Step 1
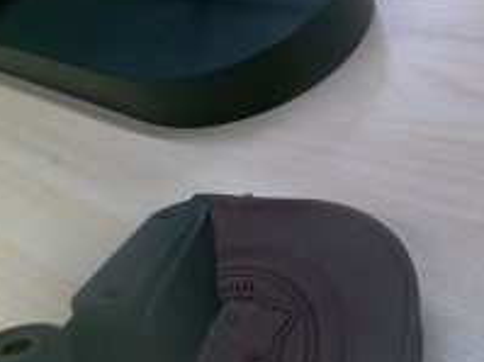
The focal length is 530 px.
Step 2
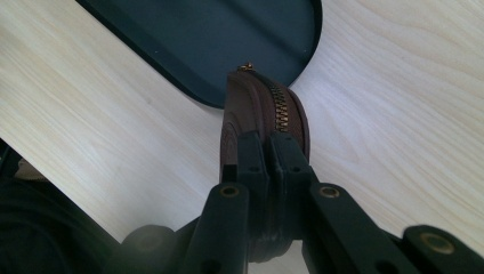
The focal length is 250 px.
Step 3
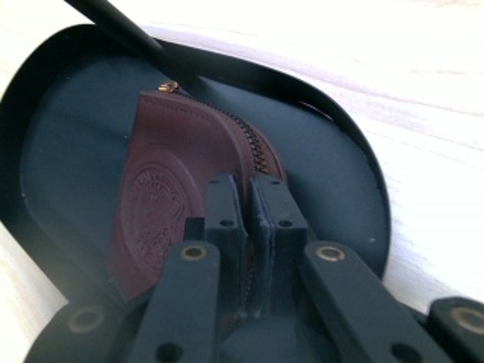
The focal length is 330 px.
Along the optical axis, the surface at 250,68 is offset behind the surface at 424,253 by 0.024 metres.
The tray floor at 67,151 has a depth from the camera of 0.242 metres.
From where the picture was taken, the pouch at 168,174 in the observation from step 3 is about 0.153 metres away.
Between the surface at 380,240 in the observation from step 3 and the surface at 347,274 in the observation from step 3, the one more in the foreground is the surface at 347,274 in the observation from step 3.
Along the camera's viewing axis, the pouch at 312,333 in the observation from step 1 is 0.135 metres out.
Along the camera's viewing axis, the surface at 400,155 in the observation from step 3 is 0.150 metres out.
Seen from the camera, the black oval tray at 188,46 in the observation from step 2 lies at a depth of 0.249 metres.
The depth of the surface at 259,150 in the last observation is 0.136 metres.
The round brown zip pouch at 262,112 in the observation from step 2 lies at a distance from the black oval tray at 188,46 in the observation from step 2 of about 0.155 metres.
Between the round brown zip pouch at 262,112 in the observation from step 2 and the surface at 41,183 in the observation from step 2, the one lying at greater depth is the surface at 41,183 in the observation from step 2.
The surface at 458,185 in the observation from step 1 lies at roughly 0.179 metres from the camera.
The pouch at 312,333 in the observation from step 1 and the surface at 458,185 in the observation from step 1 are 0.083 metres apart.
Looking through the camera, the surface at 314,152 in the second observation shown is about 0.244 metres away.
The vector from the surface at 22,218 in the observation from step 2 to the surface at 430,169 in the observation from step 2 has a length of 0.488 metres.
